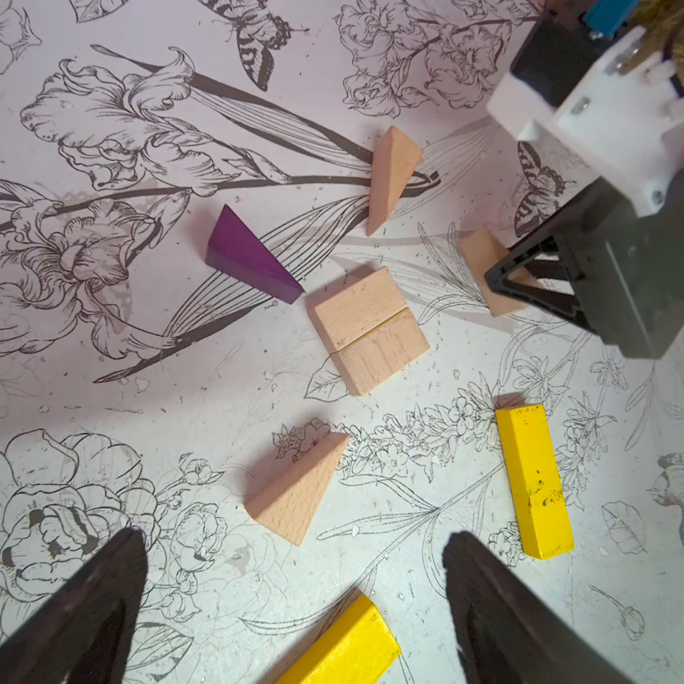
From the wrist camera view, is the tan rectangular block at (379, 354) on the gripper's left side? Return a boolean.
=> False
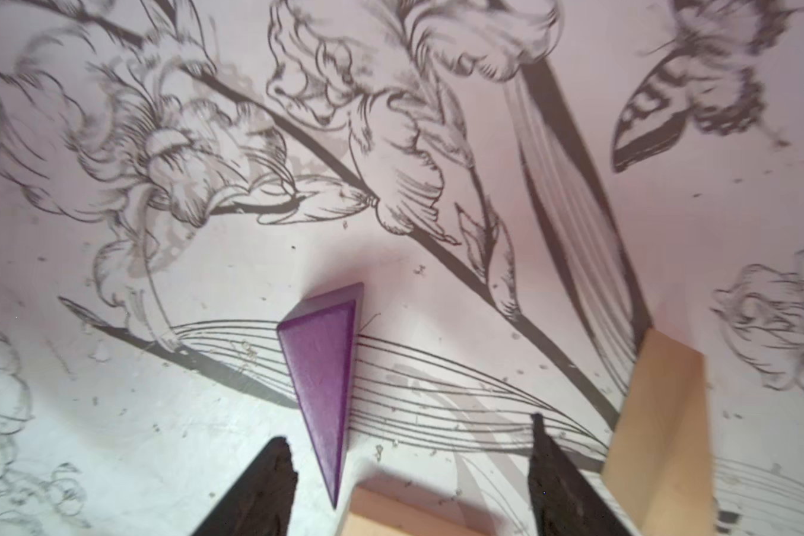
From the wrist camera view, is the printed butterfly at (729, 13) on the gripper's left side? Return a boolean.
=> False
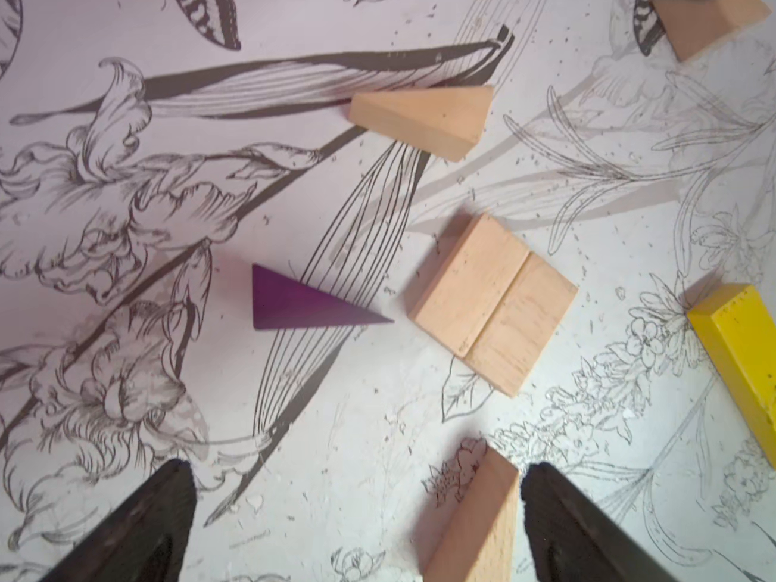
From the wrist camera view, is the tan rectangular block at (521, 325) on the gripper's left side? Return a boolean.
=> False
